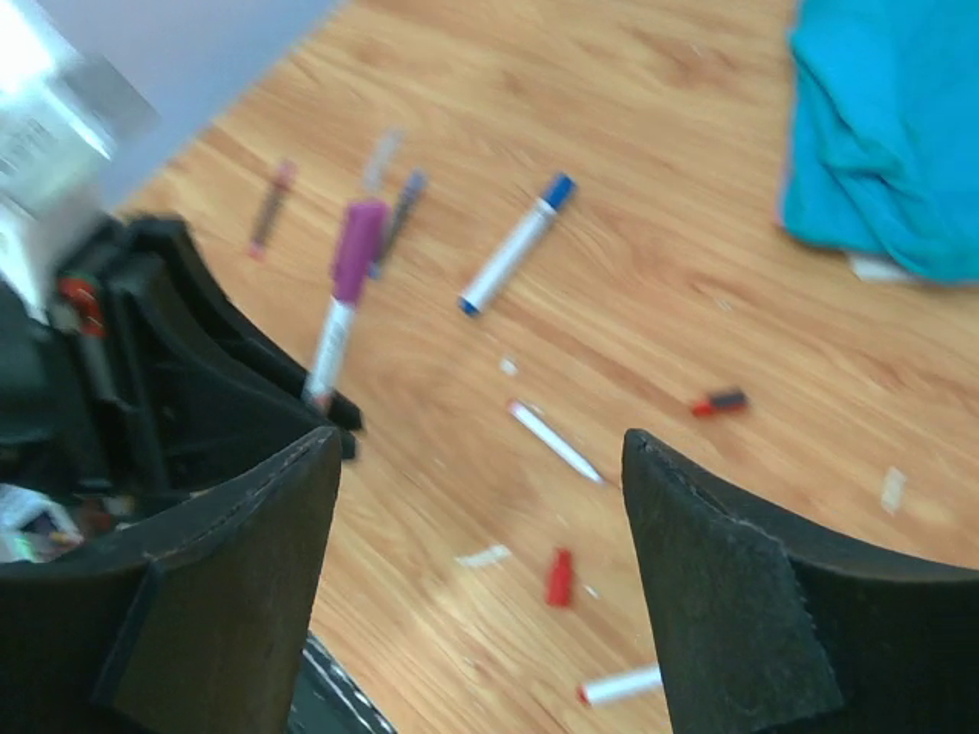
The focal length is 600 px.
Operator: Give me the direct distance from the white pen located at (531,228) to the purple cap located at (364,222).
Robot: 27.7cm
Operator: Need depth of the red cap located at (559,584) from the camera.
Robot: 35.8cm
Operator: How wide does the purple cap located at (364,222) measure?
Robot: 1.3cm
Operator: how long the purple cap located at (364,222) is?
Robot: 4.0cm
